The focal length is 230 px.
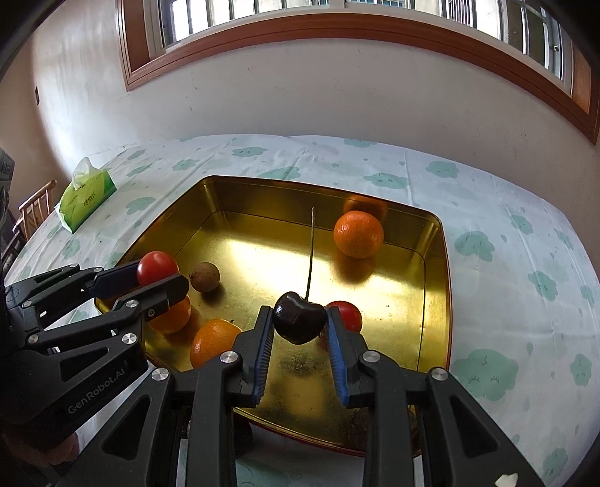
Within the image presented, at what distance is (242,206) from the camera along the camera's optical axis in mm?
241

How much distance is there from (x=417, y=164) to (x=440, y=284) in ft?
0.895

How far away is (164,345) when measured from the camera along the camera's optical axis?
15.1 cm

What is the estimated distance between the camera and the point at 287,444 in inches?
4.15

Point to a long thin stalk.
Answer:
[311,254]

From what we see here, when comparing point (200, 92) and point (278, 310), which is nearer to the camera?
point (278, 310)

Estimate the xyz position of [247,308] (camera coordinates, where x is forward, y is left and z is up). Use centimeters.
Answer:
(17.4, 4.0, -4.2)

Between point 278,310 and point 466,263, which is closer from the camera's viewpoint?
point 278,310

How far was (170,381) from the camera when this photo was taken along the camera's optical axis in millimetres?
60

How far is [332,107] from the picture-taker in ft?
1.488

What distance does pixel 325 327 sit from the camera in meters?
0.116

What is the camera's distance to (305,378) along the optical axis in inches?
5.36

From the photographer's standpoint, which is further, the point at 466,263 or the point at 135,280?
the point at 466,263

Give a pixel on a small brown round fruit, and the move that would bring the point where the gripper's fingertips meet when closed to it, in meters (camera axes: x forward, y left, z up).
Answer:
(205, 276), offset (0.042, 0.075, 0.019)

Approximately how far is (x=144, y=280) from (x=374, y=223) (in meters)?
0.177

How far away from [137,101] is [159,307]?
928 mm

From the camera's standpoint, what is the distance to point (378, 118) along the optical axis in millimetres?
435

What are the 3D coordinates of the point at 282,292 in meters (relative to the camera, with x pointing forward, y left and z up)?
(0.183, 0.014, -0.031)

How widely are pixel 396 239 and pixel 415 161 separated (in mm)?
221

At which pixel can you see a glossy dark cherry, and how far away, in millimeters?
(299,318), 106 millimeters
